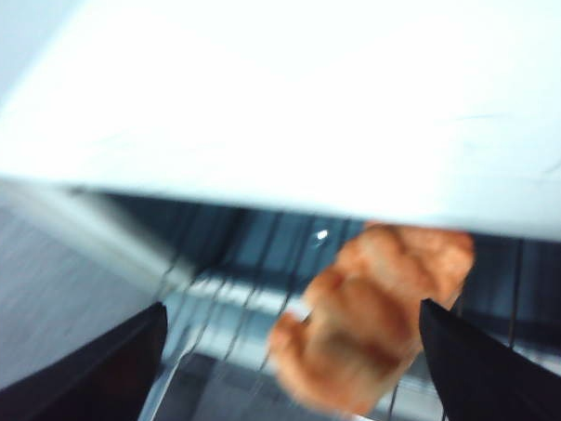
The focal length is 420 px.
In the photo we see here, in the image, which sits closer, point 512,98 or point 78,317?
point 512,98

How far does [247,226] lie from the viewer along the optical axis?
34.0 centimetres

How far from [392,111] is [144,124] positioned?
0.092 meters

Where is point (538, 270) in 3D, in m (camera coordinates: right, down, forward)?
(0.156, 0.037, 0.250)

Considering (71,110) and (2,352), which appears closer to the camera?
(71,110)

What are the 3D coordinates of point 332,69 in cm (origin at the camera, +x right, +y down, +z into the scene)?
(1.7, -4.5, 13.3)

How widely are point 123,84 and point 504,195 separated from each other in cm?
15.3

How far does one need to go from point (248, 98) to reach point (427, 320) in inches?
3.52

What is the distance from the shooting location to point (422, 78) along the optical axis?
0.383 feet

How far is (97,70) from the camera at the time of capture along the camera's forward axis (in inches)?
7.59

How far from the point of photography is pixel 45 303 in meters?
0.413

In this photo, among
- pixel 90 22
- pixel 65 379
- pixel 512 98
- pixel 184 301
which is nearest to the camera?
pixel 65 379

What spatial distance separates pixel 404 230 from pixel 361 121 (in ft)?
0.274

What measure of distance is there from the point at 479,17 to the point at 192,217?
22.1cm

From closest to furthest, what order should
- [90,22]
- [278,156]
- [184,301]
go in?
[278,156] < [90,22] < [184,301]

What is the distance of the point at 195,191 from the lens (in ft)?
0.443

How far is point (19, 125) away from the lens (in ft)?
0.639

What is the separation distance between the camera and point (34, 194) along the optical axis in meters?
0.208

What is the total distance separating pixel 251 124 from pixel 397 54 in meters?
0.049

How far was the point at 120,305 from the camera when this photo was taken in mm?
380

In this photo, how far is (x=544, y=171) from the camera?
91mm

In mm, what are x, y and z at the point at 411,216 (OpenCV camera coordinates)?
(33, 1, 103)

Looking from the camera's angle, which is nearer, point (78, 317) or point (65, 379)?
point (65, 379)
